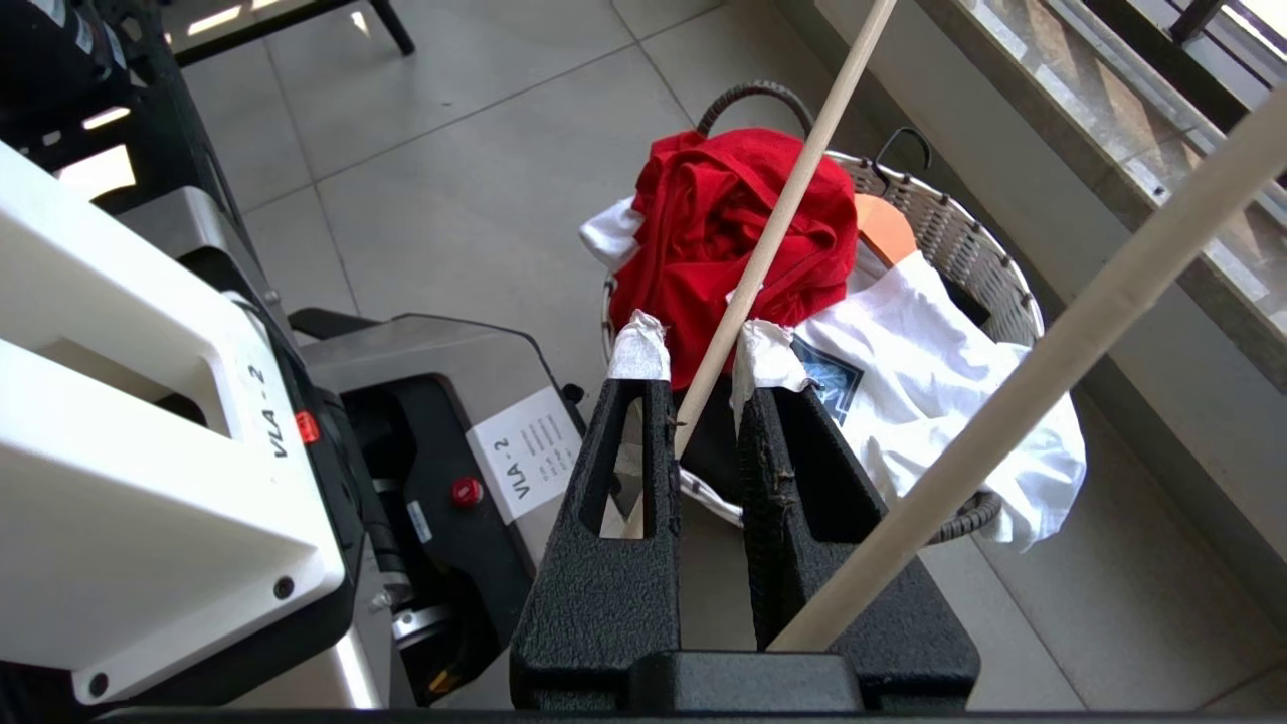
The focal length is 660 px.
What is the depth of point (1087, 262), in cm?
73.2
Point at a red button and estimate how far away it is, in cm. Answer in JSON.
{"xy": [467, 489], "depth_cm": 61.0}
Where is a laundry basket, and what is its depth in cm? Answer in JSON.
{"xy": [962, 252], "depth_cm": 58.3}
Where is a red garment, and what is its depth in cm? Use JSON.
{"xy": [712, 179], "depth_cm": 49.7}
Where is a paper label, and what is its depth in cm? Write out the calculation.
Pixel: (525, 443)
Edges: (483, 478), (575, 429)
Apparent size = √((575 − 483)² + (478 − 429)²) = 104 px
Physical size ≈ 9.7 cm
Depth = focal length × physical size / apparent size = 660 × 9.7 / 104 = 61.6 cm
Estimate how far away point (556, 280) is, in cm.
97.6
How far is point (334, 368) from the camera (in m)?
0.680
